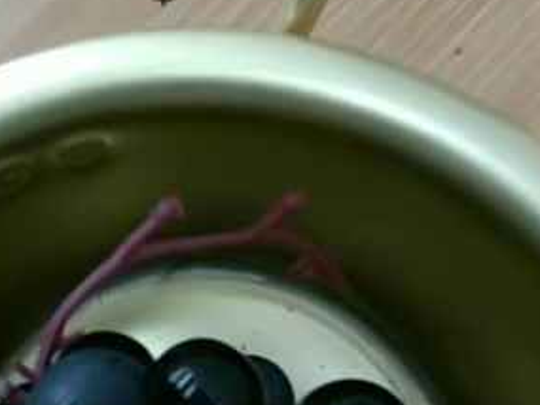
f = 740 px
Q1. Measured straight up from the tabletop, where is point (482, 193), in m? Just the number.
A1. 0.071

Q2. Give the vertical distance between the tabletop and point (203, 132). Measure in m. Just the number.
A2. 0.062

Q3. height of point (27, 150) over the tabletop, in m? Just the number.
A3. 0.066

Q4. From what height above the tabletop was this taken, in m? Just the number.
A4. 0.179

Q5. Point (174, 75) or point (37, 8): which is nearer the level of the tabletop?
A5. point (37, 8)

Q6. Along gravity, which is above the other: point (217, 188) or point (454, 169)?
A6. point (454, 169)

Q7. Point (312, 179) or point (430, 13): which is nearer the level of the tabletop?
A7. point (430, 13)

